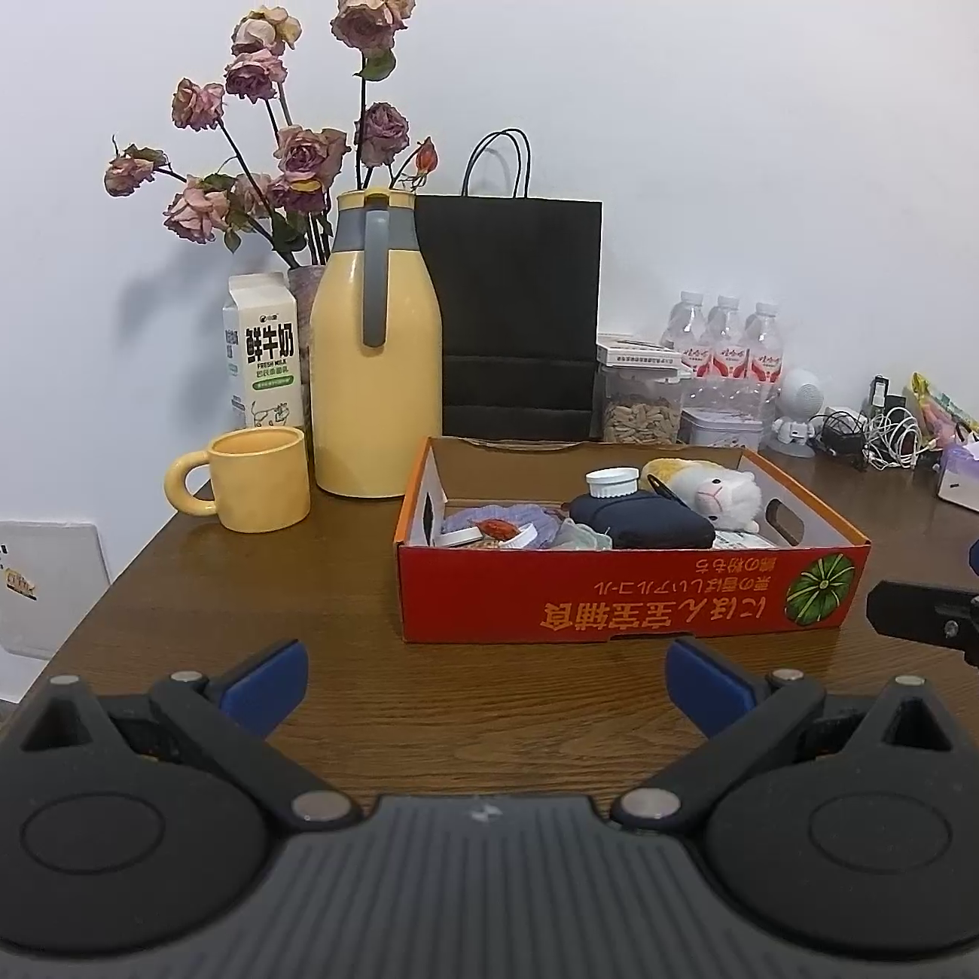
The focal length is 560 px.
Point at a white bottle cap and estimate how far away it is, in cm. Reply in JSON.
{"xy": [618, 480], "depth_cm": 41.7}
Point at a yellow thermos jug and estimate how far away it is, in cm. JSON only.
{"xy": [376, 314], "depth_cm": 47.5}
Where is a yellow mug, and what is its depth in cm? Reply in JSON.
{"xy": [258, 467], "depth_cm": 46.7}
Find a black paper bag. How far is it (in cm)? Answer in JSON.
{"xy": [513, 266], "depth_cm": 63.2}
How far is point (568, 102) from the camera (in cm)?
63.8
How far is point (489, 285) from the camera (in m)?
0.642
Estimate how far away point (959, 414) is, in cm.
79.2
